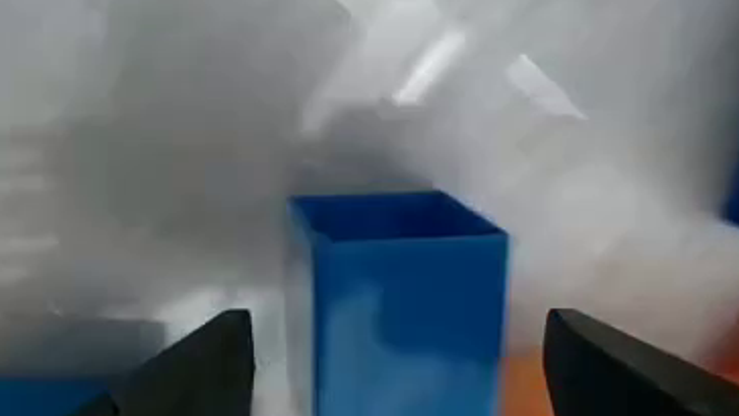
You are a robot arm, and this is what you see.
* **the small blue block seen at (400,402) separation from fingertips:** 0.4 in
